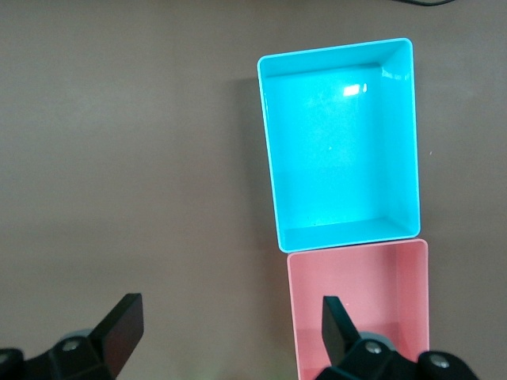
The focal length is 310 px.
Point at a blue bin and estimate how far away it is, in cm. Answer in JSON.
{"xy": [338, 104], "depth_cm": 57.6}
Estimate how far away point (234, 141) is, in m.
0.59
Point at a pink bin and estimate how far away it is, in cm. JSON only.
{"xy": [379, 280], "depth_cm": 62.8}
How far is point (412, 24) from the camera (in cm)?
55.4
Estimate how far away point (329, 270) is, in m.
0.63
